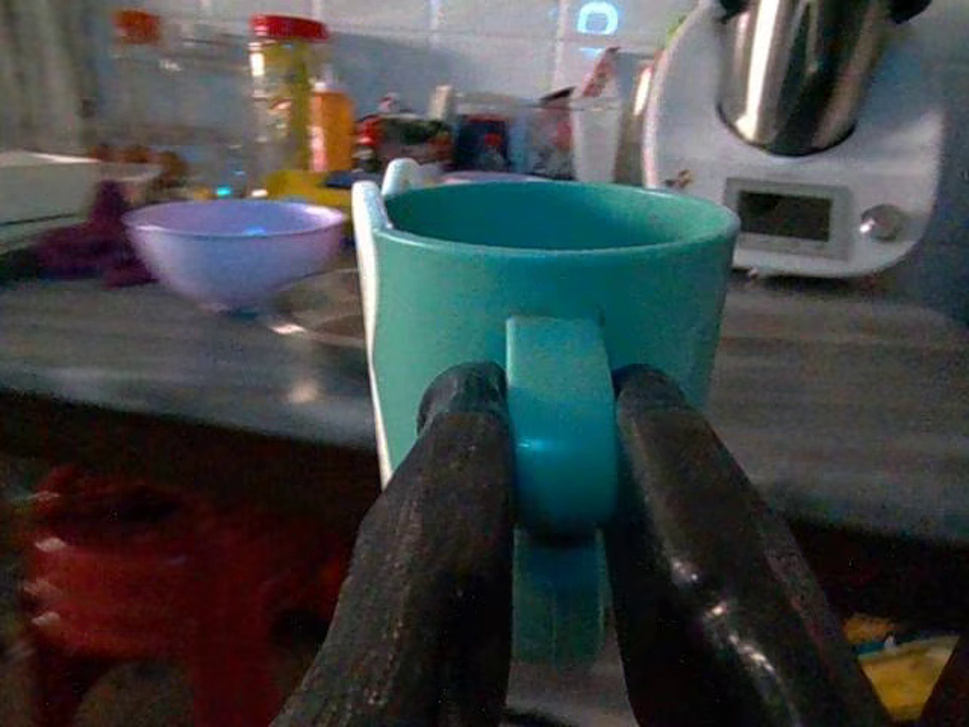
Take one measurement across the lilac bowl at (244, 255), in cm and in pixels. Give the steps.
Real span ≈ 13.1 cm
Opposite edges: (140, 255), (335, 255)
Apparent span = 335 - 140 = 195 px
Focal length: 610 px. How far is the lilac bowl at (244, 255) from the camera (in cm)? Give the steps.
Depth = focal length × real span / apparent span = 610 × 13.1 / 195 = 41.0 cm
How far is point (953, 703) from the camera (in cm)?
38.1
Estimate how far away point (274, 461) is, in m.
0.320
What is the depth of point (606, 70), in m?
0.825
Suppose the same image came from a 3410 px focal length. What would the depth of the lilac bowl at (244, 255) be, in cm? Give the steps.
Depth = focal length × real span / apparent span = 3410 × 13.1 / 195 = 229.1 cm
